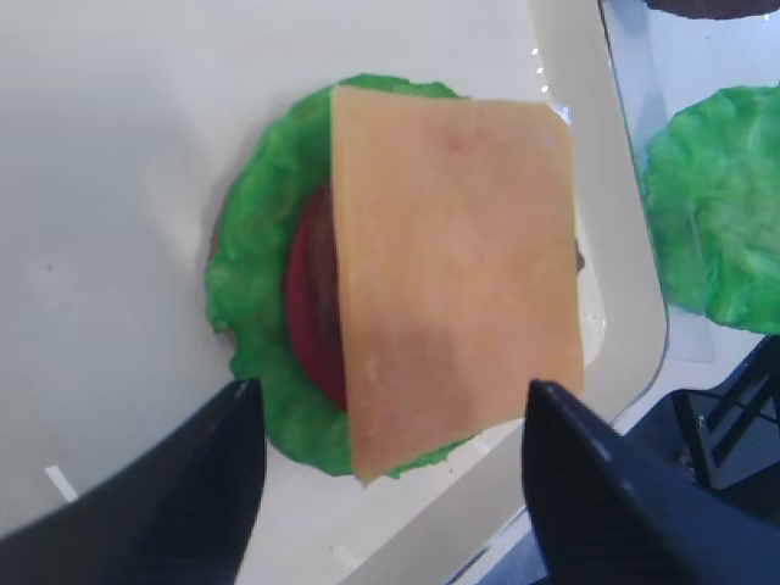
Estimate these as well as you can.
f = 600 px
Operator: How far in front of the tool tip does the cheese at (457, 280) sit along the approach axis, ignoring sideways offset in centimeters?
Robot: 3.0 cm
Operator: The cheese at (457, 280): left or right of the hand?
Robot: Right
